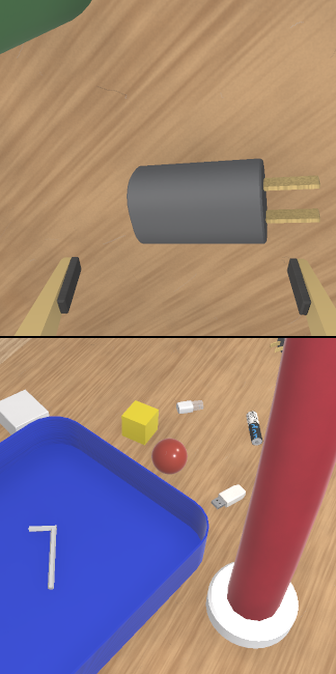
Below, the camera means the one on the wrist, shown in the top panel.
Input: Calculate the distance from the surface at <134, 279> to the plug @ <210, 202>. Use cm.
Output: 7.7 centimeters
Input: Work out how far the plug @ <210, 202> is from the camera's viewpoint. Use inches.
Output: 4.6 inches
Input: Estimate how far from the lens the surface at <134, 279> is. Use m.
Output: 0.174 meters
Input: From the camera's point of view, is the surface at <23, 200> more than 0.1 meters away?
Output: yep
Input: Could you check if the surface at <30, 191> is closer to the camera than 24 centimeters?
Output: yep
